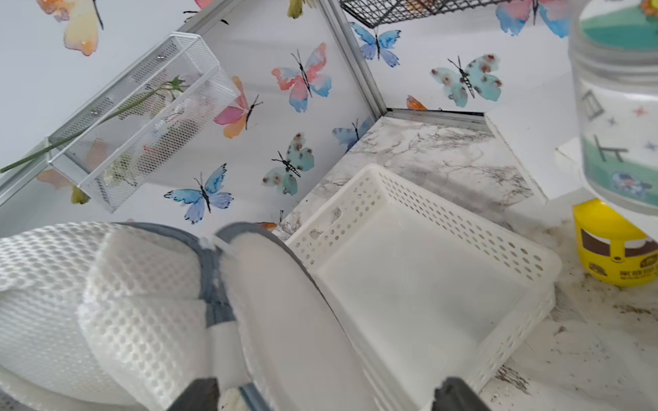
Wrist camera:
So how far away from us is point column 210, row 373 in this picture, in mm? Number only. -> 137
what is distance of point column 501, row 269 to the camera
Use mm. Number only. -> 441
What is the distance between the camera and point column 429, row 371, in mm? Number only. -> 407
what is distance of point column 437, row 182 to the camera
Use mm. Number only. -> 612
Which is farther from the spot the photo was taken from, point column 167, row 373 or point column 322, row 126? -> point column 322, row 126
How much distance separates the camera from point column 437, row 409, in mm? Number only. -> 97
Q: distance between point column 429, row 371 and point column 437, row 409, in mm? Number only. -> 347
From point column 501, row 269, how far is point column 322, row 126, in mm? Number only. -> 542
